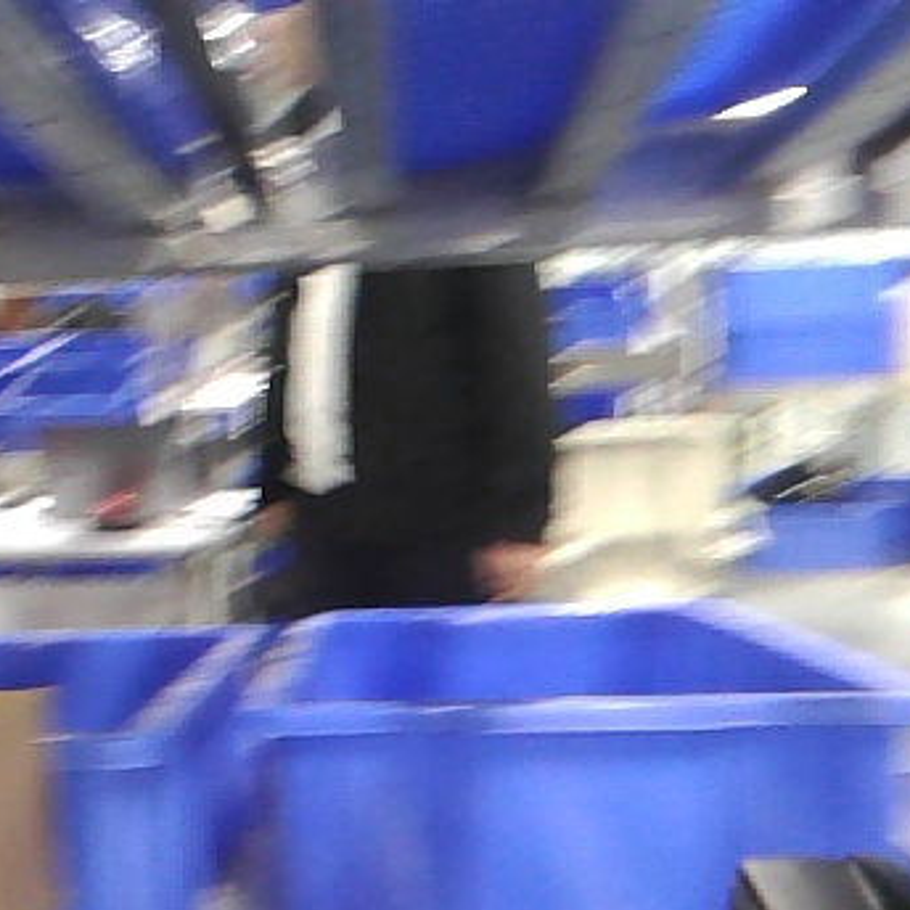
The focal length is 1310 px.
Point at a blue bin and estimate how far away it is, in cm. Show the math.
Pixel: (519, 794)
Opposite edges: (271, 806), (900, 806)
Apparent size = 900 - 271 = 629 px
Real size ~ 32.3 cm
Distance from the camera = focal length * real size / apparent size = 1310 * 32.3 / 629 = 67.3 cm
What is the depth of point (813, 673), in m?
0.73
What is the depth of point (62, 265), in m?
0.93
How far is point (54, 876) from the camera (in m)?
0.62
